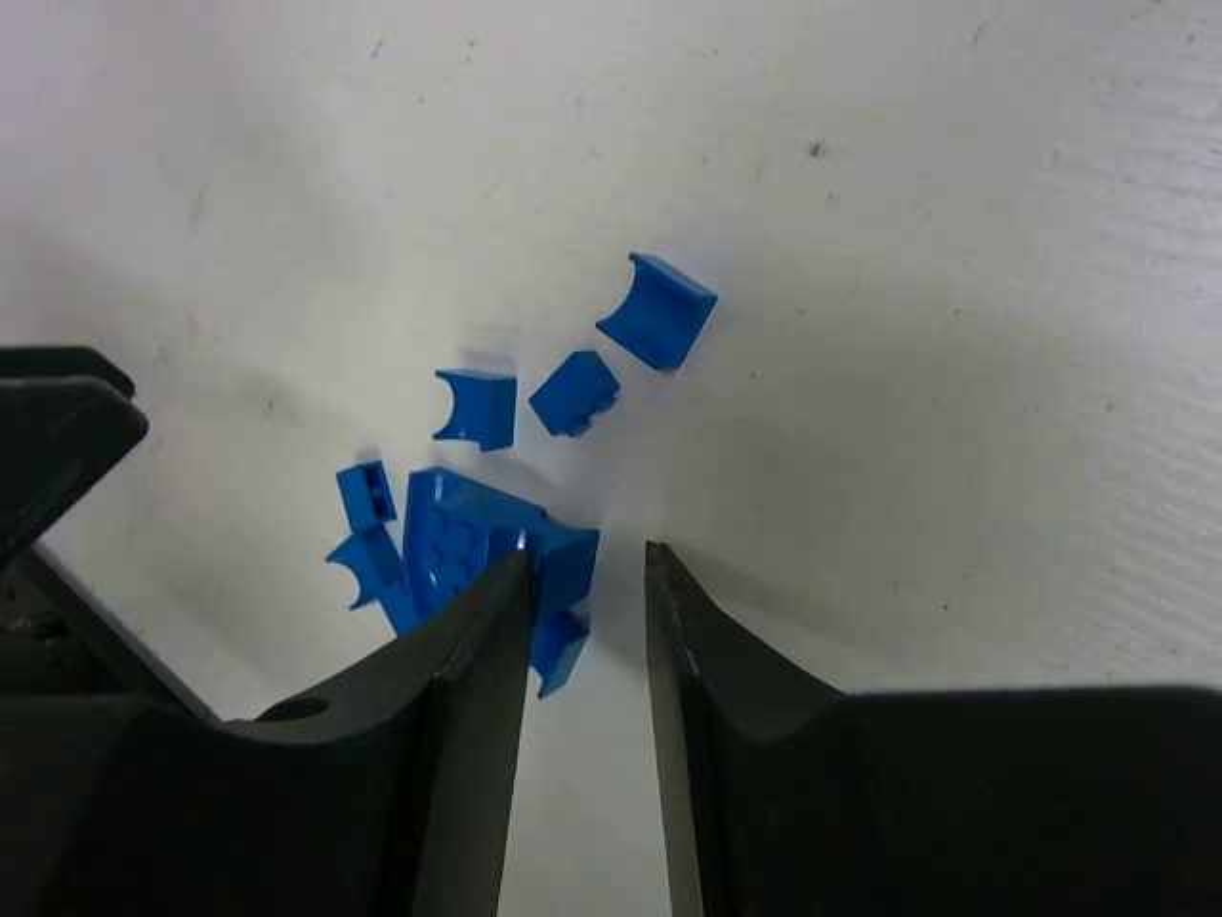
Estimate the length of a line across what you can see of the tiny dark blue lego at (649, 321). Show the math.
Physical size ≈ 1.7 cm
Opposite edges: (632, 352), (677, 272)
Size in pixels = √((677 - 632)² + (352 - 272)²) = 92 px
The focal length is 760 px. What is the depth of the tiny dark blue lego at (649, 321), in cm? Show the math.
Depth = focal length · physical size / size in pixels = 760 · 1.7 / 92 = 14.0 cm
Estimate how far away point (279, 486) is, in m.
0.217
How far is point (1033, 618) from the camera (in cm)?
11.7
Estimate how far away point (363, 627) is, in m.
0.206
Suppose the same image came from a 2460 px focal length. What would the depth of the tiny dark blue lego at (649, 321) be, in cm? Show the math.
Depth = focal length · physical size / size in pixels = 2460 · 1.7 / 92 = 45.5 cm
